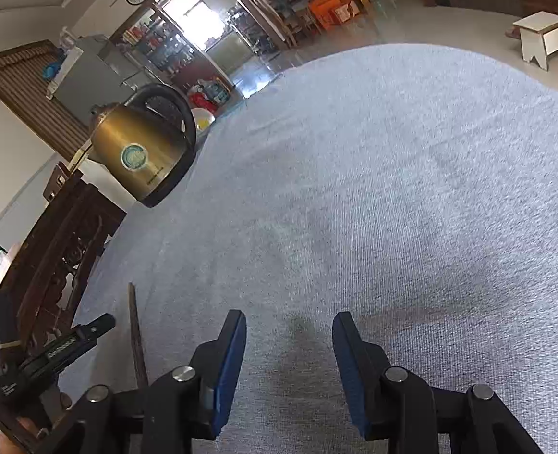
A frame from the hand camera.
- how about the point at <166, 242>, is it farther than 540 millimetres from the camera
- no
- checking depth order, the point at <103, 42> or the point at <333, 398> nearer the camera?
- the point at <333, 398>
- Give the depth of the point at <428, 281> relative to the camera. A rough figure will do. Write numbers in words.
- one hundred forty-four millimetres
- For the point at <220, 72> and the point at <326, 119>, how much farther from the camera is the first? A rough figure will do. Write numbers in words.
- three thousand six hundred twenty-three millimetres
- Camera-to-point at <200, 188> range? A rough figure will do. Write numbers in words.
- four hundred forty-four millimetres
